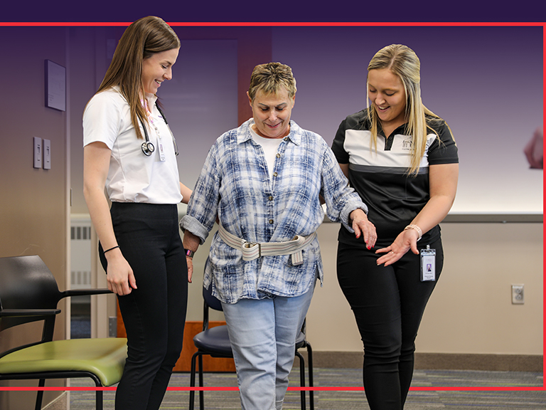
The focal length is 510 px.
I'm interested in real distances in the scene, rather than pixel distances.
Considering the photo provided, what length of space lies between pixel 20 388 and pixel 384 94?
1.80m

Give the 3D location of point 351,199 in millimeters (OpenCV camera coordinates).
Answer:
(242, -16, 1566)

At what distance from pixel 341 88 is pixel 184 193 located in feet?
5.44

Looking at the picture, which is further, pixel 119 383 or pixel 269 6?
pixel 269 6

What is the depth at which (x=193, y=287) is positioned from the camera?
3.08 meters

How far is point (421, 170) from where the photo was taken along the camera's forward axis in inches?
63.0

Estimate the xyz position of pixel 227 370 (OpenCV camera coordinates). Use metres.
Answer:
(-0.27, 0.99, 3.02)

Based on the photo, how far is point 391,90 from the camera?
5.00ft

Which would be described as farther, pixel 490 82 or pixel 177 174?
pixel 490 82

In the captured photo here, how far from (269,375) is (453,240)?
6.20 ft

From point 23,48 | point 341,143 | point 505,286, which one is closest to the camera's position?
point 341,143

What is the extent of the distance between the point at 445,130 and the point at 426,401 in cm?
158

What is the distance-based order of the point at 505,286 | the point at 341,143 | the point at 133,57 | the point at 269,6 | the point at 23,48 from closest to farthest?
the point at 133,57
the point at 341,143
the point at 23,48
the point at 269,6
the point at 505,286

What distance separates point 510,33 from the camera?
3.03 meters

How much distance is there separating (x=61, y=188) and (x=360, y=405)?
1778 mm

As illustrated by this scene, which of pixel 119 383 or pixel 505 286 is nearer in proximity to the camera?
pixel 119 383

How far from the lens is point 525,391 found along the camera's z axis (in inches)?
109

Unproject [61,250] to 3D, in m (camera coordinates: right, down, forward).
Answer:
(-0.98, 0.21, 2.31)

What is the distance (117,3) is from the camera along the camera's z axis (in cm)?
250

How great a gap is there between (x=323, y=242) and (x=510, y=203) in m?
1.16

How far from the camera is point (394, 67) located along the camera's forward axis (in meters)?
1.50

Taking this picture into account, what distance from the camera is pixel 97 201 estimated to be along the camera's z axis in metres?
1.31

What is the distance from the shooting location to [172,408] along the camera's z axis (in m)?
2.46
